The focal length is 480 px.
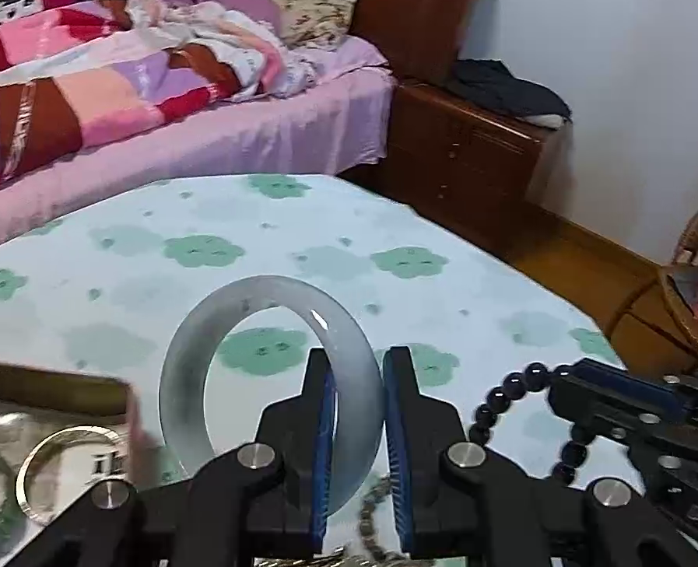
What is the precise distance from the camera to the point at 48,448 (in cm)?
23.3

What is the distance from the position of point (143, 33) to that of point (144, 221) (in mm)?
956

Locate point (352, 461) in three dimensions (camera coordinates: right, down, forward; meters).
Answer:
(0.001, 0.043, 0.110)

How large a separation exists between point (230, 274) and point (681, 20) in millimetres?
1647

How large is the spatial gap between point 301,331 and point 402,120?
1299 millimetres

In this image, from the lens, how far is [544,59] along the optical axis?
58.00 inches

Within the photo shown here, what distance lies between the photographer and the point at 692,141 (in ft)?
4.260

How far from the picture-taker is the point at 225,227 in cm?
43.0

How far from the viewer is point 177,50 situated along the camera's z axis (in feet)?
3.499

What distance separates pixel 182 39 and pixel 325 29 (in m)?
0.496

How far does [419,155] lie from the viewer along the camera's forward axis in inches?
59.99

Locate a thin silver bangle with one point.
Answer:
(68, 473)

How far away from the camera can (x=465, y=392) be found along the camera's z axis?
13.06 inches

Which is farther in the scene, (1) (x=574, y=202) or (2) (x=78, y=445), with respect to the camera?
(1) (x=574, y=202)

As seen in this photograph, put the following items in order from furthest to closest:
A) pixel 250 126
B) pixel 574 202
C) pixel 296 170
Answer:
1. pixel 574 202
2. pixel 296 170
3. pixel 250 126

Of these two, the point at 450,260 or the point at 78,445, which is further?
the point at 450,260

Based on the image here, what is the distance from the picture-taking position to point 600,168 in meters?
1.543

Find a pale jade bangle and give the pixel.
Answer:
[263, 387]

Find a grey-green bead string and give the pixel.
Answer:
(377, 504)

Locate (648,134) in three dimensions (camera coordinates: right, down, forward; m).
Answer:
(1.055, -0.501, 1.384)
